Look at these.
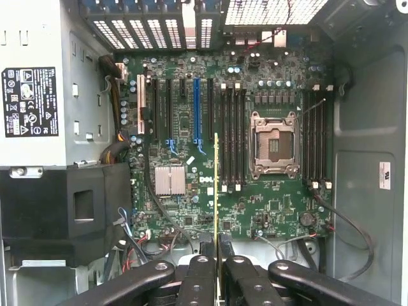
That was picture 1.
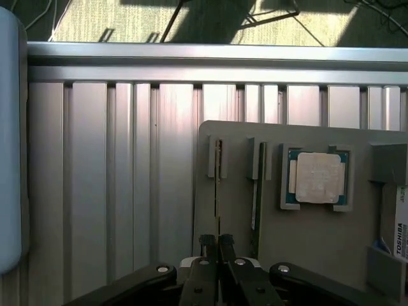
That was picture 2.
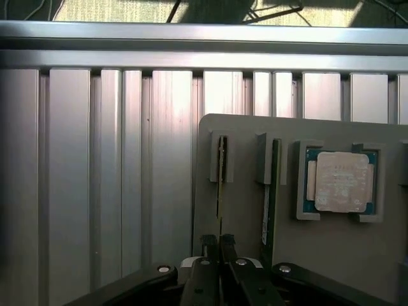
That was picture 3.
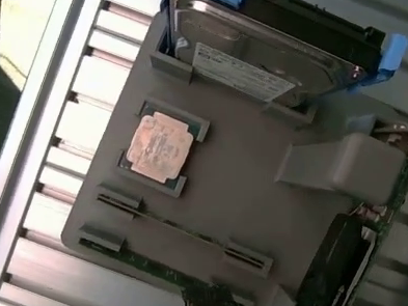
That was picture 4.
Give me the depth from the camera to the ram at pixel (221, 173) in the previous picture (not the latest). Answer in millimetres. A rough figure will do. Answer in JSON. {"value_mm": 170}
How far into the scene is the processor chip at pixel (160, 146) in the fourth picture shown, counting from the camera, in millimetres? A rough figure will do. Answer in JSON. {"value_mm": 315}
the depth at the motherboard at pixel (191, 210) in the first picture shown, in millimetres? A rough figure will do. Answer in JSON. {"value_mm": 386}
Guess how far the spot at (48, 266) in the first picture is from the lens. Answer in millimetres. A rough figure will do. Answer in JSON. {"value_mm": 252}
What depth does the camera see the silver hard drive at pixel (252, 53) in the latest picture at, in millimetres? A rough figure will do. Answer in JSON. {"value_mm": 215}
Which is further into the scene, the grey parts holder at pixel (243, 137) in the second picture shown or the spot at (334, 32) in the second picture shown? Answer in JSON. {"value": "spot at (334, 32) in the second picture shown"}
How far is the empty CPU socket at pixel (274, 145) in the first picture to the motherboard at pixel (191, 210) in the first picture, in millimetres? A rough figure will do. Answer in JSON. {"value_mm": 161}
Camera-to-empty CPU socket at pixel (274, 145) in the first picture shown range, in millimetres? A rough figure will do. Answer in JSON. {"value_mm": 381}
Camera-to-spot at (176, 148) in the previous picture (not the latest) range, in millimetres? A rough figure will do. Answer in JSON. {"value_mm": 196}
